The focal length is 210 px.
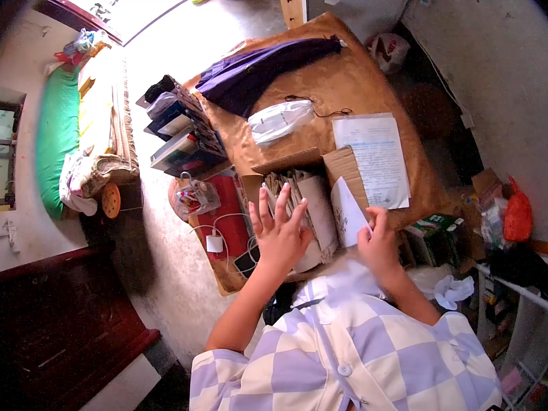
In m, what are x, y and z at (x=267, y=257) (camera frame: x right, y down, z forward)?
(-0.011, 0.090, 0.358)

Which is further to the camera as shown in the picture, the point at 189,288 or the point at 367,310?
the point at 189,288

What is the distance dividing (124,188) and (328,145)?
1.73 m

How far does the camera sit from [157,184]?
1586 millimetres

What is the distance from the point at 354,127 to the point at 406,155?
193 millimetres

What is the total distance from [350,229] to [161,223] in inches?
64.71

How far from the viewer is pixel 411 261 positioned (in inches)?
41.34

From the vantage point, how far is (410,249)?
104.8 centimetres

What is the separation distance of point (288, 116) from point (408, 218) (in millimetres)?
499

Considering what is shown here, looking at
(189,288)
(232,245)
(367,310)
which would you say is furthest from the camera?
(189,288)

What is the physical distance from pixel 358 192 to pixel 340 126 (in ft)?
1.05

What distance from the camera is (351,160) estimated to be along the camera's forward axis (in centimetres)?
37.7

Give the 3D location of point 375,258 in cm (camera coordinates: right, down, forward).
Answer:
(16.6, 8.8, 31.0)

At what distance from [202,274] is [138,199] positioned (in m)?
0.89

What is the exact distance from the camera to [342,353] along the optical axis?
0.18 m

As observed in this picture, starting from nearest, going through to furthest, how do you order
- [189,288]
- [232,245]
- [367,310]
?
[367,310], [232,245], [189,288]

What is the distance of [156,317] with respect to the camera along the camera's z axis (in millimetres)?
1774

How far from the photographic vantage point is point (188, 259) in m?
1.60

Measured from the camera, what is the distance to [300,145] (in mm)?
629

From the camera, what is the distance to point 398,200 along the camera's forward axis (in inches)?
22.44

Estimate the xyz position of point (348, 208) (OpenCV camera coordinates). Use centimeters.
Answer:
(13.9, 0.5, 38.1)

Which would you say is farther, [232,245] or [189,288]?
[189,288]
